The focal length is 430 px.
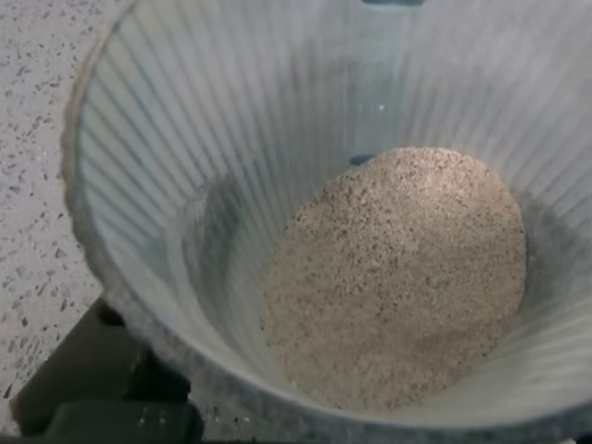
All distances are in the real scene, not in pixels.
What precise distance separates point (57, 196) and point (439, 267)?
0.150 meters

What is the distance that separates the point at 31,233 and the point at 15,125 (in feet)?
0.179

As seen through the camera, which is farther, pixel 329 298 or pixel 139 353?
pixel 329 298

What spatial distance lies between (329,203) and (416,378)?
0.218 ft

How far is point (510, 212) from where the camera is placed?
5.89 inches

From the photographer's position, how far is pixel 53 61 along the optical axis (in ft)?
0.672

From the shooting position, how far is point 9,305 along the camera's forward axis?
0.522 feet

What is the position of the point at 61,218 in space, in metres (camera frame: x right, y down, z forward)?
(-0.091, -0.002, 0.172)

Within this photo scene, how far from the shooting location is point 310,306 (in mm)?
147

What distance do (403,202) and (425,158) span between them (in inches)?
0.74

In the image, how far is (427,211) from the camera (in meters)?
0.155

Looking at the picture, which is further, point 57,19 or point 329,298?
point 57,19

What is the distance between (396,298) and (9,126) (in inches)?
6.98

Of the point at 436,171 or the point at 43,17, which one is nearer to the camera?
the point at 436,171

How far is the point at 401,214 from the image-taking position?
156 millimetres

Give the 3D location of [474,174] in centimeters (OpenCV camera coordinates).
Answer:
(6.6, -1.8, 15.3)

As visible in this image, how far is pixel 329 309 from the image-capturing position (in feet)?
0.480

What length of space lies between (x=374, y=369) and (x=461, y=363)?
2.8 centimetres

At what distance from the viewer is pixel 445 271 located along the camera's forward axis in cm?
14.7

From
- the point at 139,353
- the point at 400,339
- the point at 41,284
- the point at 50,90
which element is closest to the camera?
the point at 139,353

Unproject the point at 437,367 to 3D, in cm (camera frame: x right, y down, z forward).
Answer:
(4.6, 4.7, 13.6)

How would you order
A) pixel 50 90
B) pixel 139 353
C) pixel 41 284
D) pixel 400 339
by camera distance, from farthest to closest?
pixel 50 90, pixel 41 284, pixel 400 339, pixel 139 353

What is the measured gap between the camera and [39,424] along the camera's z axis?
0.066m
